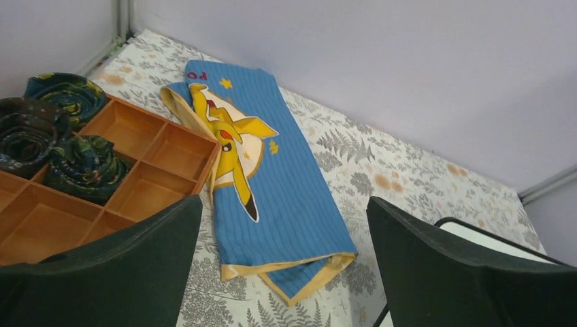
1. How much greater is the camera distance to pixel (435, 165) than to pixel (525, 62) in mm? Answer in JSON.
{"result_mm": 179}
2. As seen in the photo, which lies farther from the camera: pixel (37, 71) or pixel (193, 57)? Answer in JSON.
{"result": "pixel (193, 57)"}
3. Could you tell me how far apart pixel (437, 291) and pixel (37, 71) really are in mm? Answer in JSON.
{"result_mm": 586}
4. For this photo, is pixel (299, 239) or pixel (437, 291) closer to the camera? Answer in JSON.
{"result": "pixel (437, 291)"}
5. So how far is pixel (193, 57) from pixel (13, 114) in mm? Answer in JSON.
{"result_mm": 369}
6. Please estimate how far pixel (435, 165) lies from pixel (525, 62). I need it in mm. Answer in JSON.
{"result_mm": 297}
7. Estimate depth: pixel (13, 114). I need it in mm. Answer in JSON.
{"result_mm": 345}
